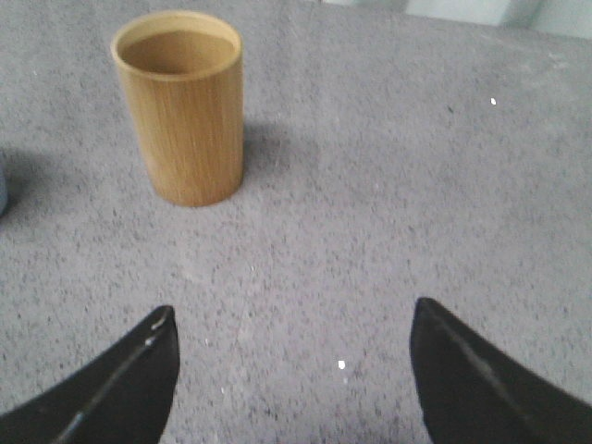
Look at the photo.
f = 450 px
Camera-to-point <53, 251> range?
Answer:
approx. 34.0 cm
What is the depth value of point <494, 136>?
Answer:
approx. 45.7 cm
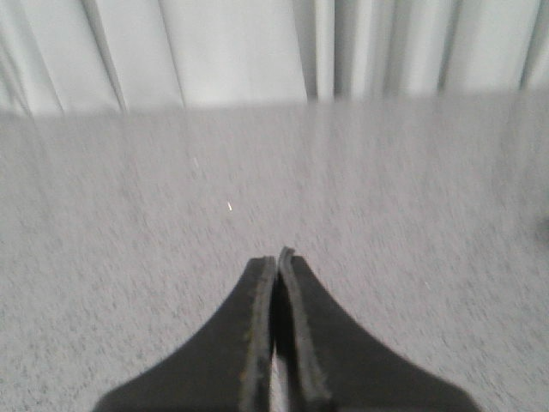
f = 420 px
Camera-to-point <154, 67> range?
Answer:
approx. 60.6 cm
What is the depth value of point <432, 148>?
Answer:
approx. 53.1 cm
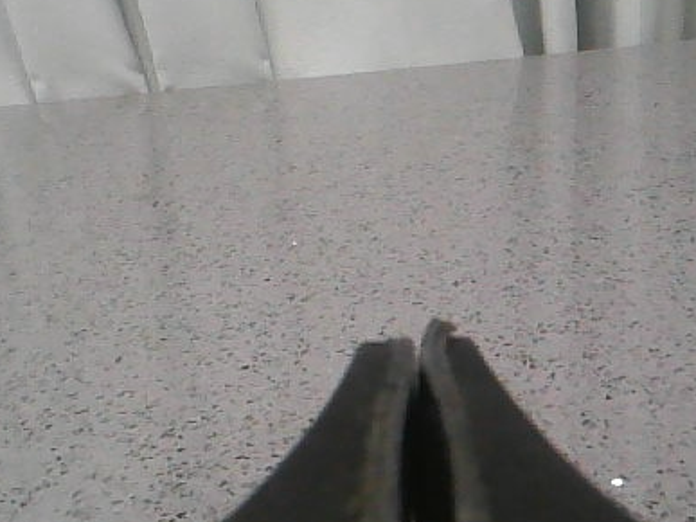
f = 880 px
Camera-to-point <567, 15> range?
Answer:
approx. 65.2 cm
What is the depth value of point <71, 468>?
Answer:
approx. 27.2 cm
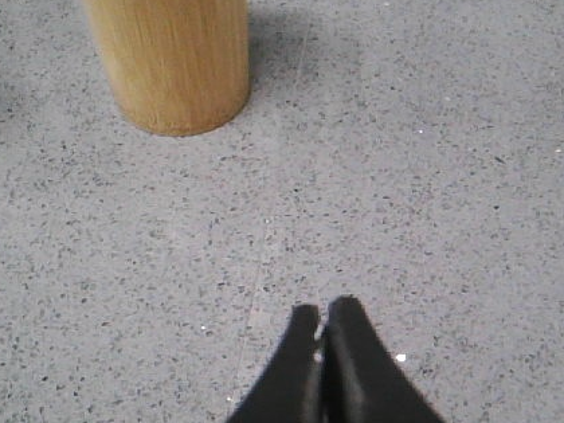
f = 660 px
Camera-to-point <359, 336> range?
Answer:
approx. 10.0 cm
What is the depth value of point <395, 340>?
Answer:
approx. 30.6 cm
